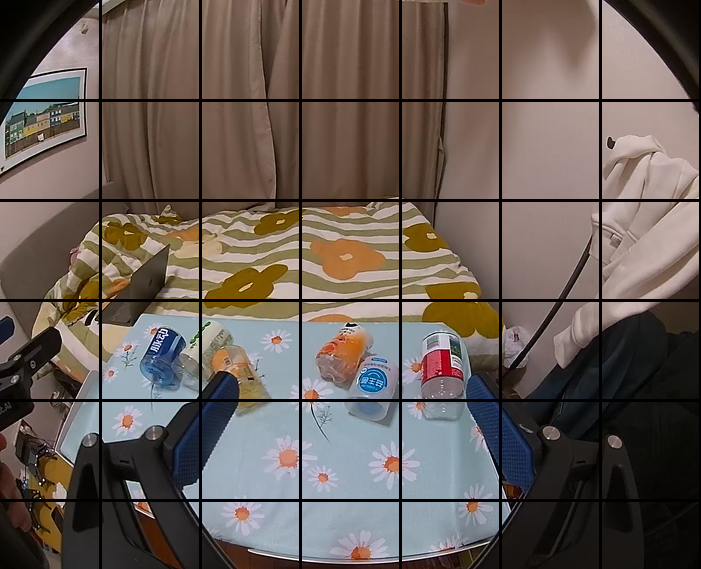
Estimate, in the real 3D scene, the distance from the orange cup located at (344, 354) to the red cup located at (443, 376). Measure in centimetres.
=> They're about 14.3 centimetres apart.
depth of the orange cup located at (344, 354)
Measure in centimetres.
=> I'd say 37.9 centimetres.
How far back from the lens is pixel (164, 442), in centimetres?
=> It's 5.9 centimetres away.
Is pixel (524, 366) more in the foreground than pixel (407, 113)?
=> Yes
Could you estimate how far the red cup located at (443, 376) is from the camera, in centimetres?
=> Somewhere near 34.3 centimetres.
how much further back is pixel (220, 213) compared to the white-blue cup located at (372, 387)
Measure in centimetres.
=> Pixel (220, 213) is farther by 108.1 centimetres.
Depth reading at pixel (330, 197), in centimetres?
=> 158.2 centimetres or so.
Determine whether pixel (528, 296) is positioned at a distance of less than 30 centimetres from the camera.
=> No
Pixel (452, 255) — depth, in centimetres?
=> 103.2 centimetres from the camera.
